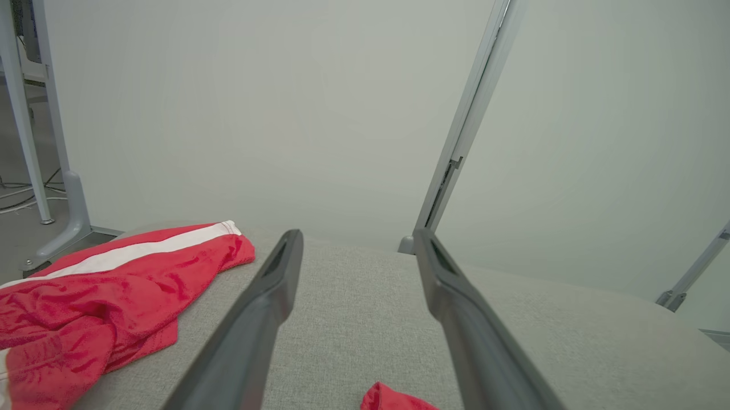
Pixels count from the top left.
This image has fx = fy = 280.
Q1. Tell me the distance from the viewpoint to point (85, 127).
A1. approximately 64.8 cm

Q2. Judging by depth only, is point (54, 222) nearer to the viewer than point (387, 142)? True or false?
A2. false

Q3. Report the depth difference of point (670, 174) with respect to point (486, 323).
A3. approximately 69.1 cm

